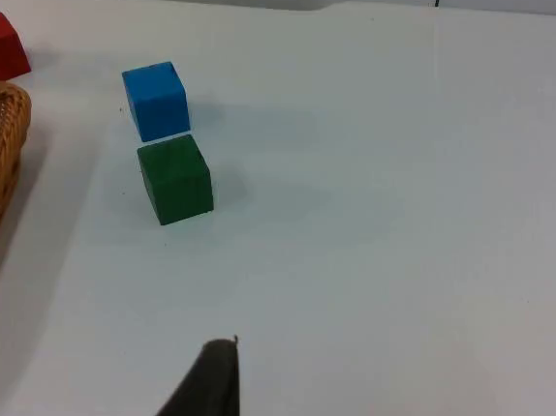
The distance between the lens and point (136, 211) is 51.3 centimetres.
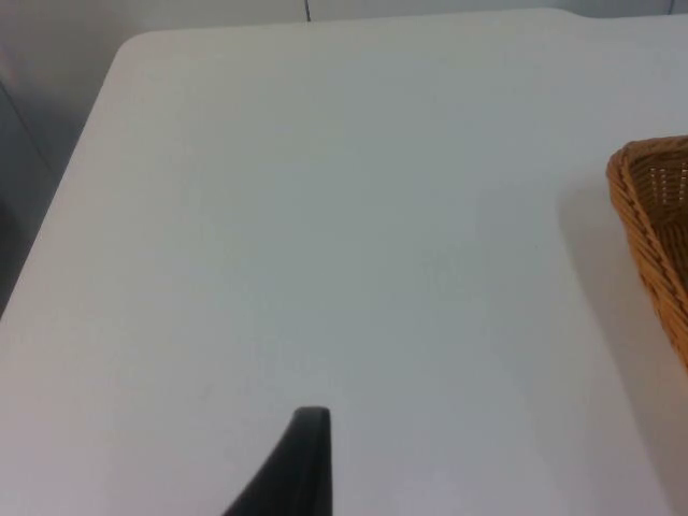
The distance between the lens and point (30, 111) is 84.4 centimetres.
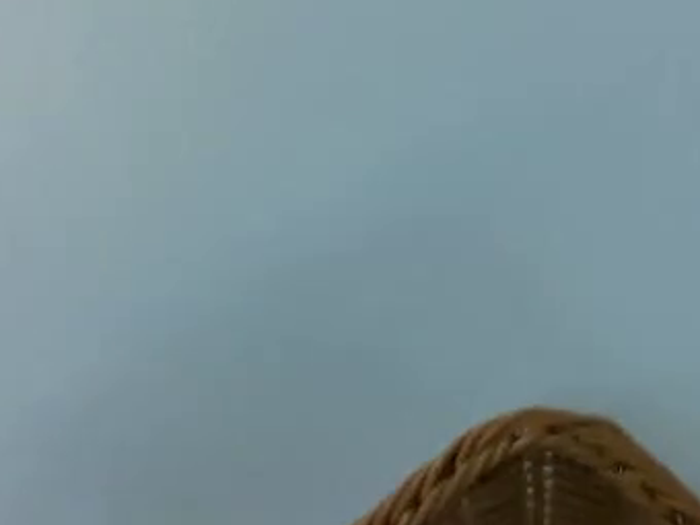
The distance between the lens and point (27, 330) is 48.1 centimetres.
